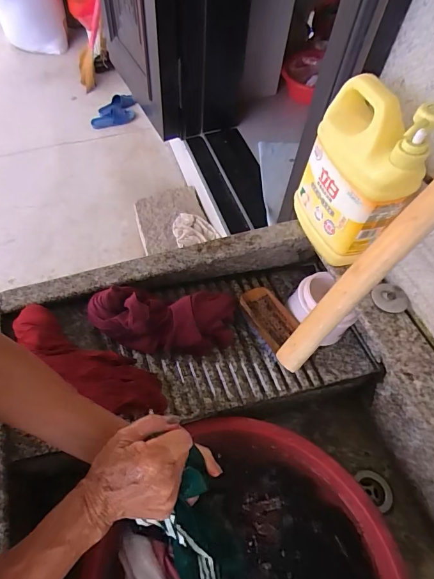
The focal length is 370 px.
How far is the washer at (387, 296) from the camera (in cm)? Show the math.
Endpoints: (371, 298), (408, 298)
Physical span ≈ 5.2 cm
Apparent span = 408 - 371 = 37 px
Depth = focal length × physical span / apparent span = 370 × 5.2 / 37 = 52.0 cm
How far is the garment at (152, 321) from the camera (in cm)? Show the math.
Endpoints: (87, 317), (232, 325)
Physical span ≈ 21.9 cm
Apparent span = √((232 - 87)² + (325 - 317)²) = 145 px
Depth = focal length × physical span / apparent span = 370 × 21.9 / 145 = 55.9 cm
